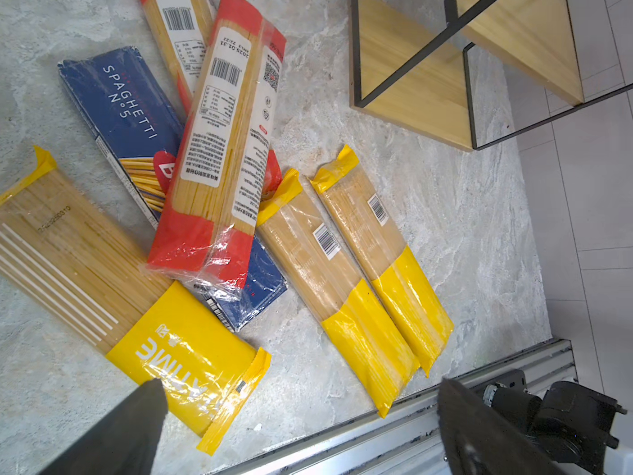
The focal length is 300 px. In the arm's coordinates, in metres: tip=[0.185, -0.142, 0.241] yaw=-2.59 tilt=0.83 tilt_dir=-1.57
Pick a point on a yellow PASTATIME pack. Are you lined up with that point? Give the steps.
Yellow PASTATIME pack: pixel (146, 309)
Spot straight below the gripper: (191, 323)
Error right in the image ≈ -0.036 m
Error up in the image ≈ 0.012 m
Image right, in the arm's axes = (cos(yaw), sin(yaw)) = (cos(-2.59), sin(-2.59)) = (-0.852, -0.524)
Image up, in the arm's axes = (-sin(yaw), cos(yaw)) = (0.524, -0.852)
Move = error right × image right + error up × image up = -0.036 × (-0.852, -0.524) + 0.012 × (0.524, -0.852) = (0.037, 0.009) m
Goal = tip + move = (0.185, -0.142) + (0.037, 0.009) = (0.222, -0.133) m
Length of the move = √(0.037² + 0.009²) = 0.038 m
Lined up (within 0.02 m)? 0.038 ≥ 0.02, so no
